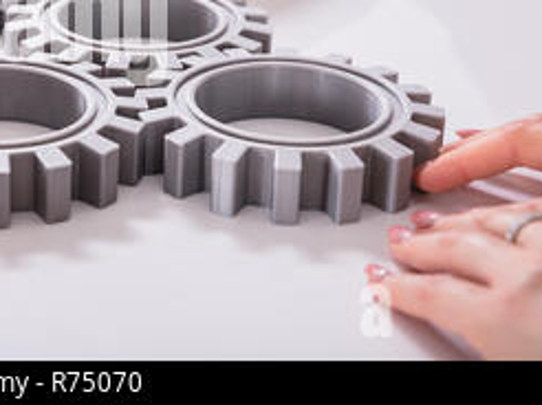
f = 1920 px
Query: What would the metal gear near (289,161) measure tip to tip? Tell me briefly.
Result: 12.8 centimeters end to end.
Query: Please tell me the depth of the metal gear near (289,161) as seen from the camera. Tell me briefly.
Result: It's roughly 80.1 centimeters from the lens.
